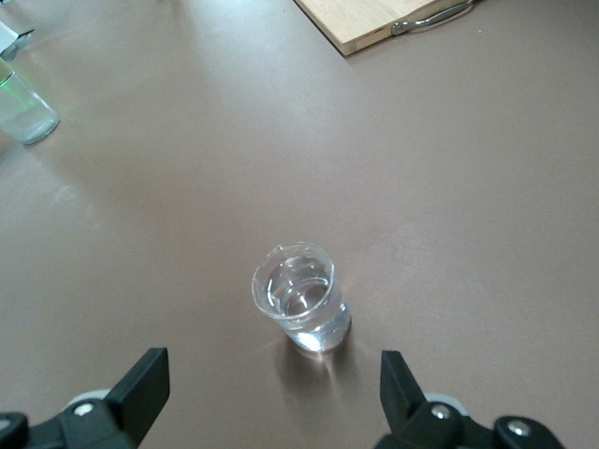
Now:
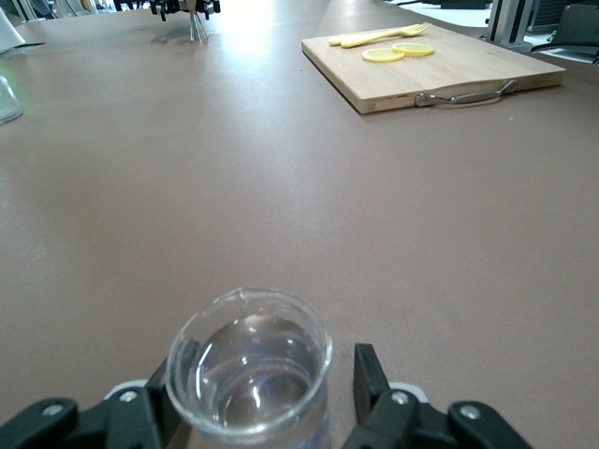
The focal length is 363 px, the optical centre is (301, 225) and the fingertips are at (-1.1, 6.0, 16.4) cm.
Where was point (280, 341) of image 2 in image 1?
[307, 268]
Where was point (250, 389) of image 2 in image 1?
[299, 298]
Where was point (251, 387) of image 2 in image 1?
[299, 297]
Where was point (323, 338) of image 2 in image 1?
[329, 262]
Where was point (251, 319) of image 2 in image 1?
[289, 260]
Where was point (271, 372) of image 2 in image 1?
[309, 286]
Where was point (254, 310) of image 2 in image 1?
[289, 255]
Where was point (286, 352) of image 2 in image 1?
[313, 273]
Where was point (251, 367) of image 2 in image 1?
[296, 286]
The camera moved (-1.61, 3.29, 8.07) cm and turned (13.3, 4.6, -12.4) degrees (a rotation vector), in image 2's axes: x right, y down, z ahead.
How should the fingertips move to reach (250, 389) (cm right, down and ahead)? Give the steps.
Same point in image 1: (299, 298)
Lens distortion: small
Corrected for the turn = (299, 298) rotated by (-13.3, -4.6, 12.4) degrees = (242, 386)
Disparity in x = 242 − 250 = -8 px, too small to triangulate
Depth ≈ 14.5 cm
Right of the camera = (x − centre x) × depth ÷ focal length = (250 − 301) × 14.5 ÷ 363 = -2.0 cm
Down from the camera = (y − centre y) × depth ÷ focal length = (389 − 225) × 14.5 ÷ 363 = 6.6 cm
From the fingertips = (right, down, depth) − fingertips = (-2.0, 6.6, 14.5) − (-1.1, 6.0, 16.4) = (-0.9, 0.6, -1.9) cm
Between the fingers? yes
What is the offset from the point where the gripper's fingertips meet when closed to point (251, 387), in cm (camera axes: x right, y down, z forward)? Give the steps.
Same point in image 1: (299, 297)
Lens distortion: small
Corrected for the turn = (299, 297) rotated by (-13.3, -4.6, 12.4) degrees = (242, 385)
Disparity in x = 242 − 251 = -9 px, too small to triangulate
Depth ≈ 14.5 cm
Right of the camera = (x − centre x) × depth ÷ focal length = (251 − 301) × 14.5 ÷ 363 = -2.0 cm
Down from the camera = (y − centre y) × depth ÷ focal length = (387 − 225) × 14.5 ÷ 363 = 6.5 cm
From the fingertips = (right, down, depth) − fingertips = (-2.0, 6.5, 14.5) − (-1.1, 6.0, 16.4) = (-0.9, 0.5, -1.9) cm
Between the fingers? yes
